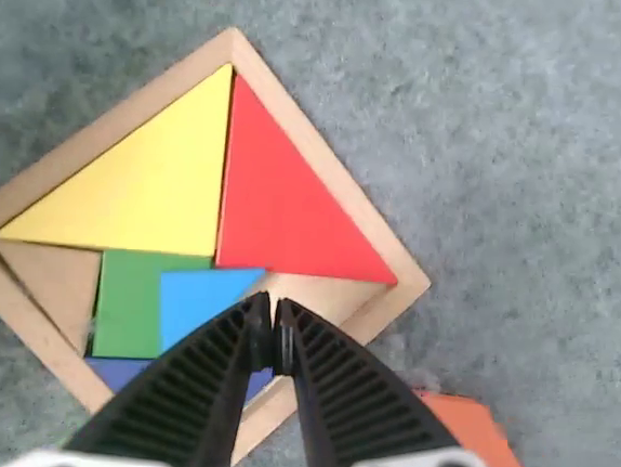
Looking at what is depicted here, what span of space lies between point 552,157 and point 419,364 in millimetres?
105

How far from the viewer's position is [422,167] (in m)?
0.198

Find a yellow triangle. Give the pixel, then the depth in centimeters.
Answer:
[149, 194], 16.6 centimeters

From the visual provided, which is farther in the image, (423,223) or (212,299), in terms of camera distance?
(423,223)

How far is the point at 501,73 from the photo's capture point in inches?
8.08

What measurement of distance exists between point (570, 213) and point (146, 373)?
0.189m

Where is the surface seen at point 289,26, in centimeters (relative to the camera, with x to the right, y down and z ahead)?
(-0.8, -7.9, 18.6)

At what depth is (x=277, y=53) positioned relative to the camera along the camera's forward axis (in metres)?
0.185

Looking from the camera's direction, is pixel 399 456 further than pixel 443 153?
No

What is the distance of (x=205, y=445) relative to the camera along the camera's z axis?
81 mm

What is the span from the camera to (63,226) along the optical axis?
16.0 cm

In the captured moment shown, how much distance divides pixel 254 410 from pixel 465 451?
111 mm

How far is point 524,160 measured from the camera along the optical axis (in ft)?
0.681

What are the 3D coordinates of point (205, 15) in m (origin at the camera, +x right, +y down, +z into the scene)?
(-0.039, -0.080, 0.179)

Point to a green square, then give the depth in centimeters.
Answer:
(128, 313), 16.5 centimeters

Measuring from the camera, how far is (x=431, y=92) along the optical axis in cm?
19.9

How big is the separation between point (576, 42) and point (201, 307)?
0.632 feet

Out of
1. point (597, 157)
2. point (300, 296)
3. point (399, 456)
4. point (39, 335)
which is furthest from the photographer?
point (597, 157)

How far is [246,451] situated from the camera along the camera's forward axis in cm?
17.5

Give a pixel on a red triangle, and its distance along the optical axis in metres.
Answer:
[279,211], 0.176 metres
